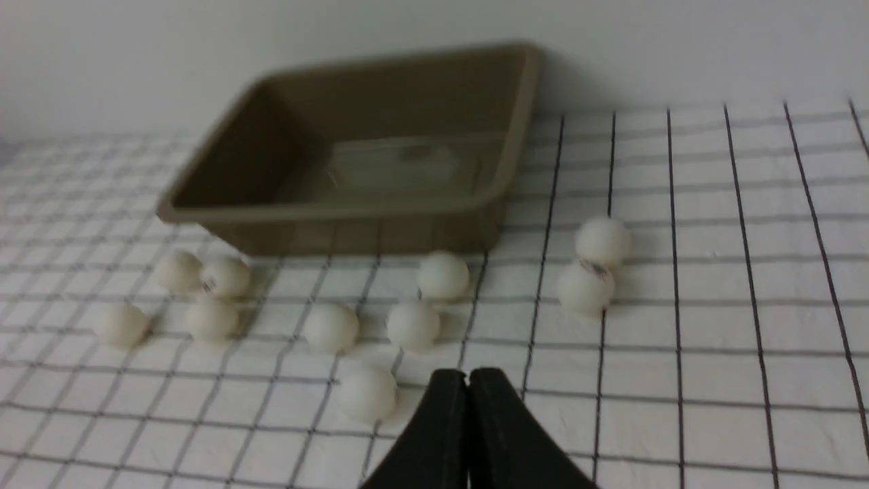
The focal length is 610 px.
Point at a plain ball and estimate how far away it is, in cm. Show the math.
Position in the image: (333, 321)
Edge pixels: (304, 328), (358, 328)
Span in pixels = 358 - 304 = 54 px
True span ≈ 4.4 cm
Distance from the camera = focal length · true span / span in pixels = 610 · 4.4 / 54 = 49.7 cm
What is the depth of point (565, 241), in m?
0.531
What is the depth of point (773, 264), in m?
0.456
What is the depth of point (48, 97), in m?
0.762
